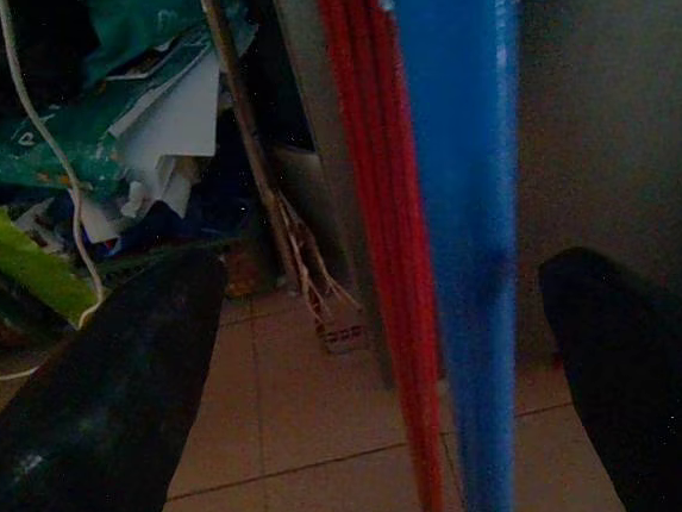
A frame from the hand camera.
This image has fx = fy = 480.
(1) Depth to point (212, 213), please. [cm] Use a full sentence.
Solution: Point (212, 213) appears at a camera distance of 73.4 centimetres.
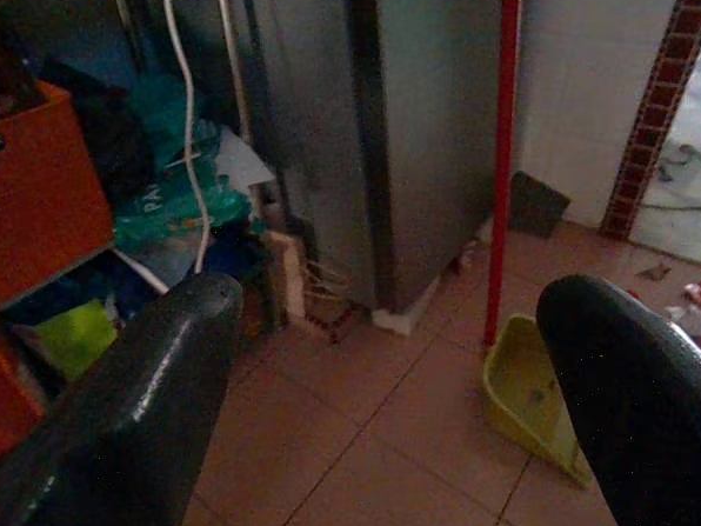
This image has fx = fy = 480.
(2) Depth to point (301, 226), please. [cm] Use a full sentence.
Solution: Point (301, 226) appears at a camera distance of 108.1 centimetres.
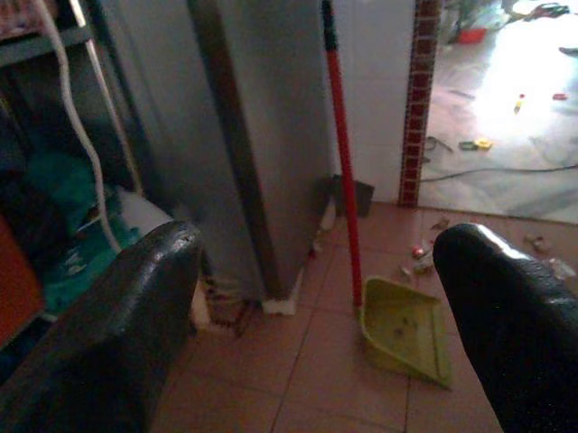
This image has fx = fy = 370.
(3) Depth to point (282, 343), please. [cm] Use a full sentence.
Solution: Point (282, 343) appears at a camera distance of 104.4 centimetres.
